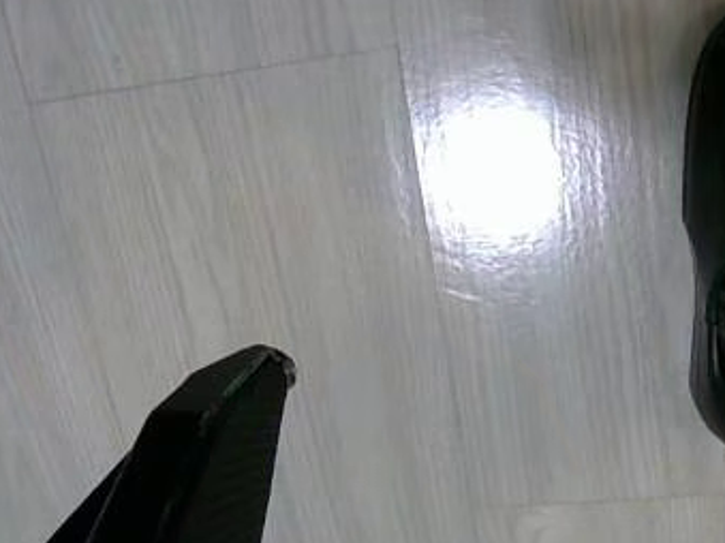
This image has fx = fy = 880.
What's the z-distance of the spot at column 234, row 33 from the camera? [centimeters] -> 47 cm.
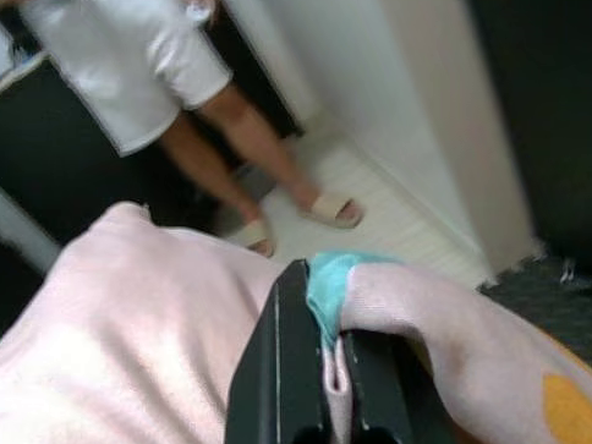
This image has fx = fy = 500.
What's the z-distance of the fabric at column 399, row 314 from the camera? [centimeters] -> 7 cm.
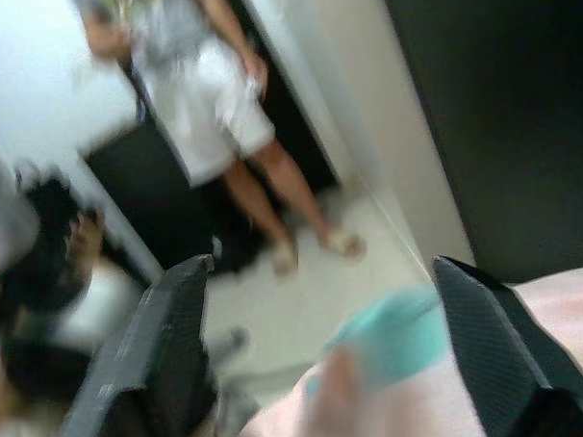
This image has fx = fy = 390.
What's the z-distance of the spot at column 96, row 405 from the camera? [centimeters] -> 6 cm.
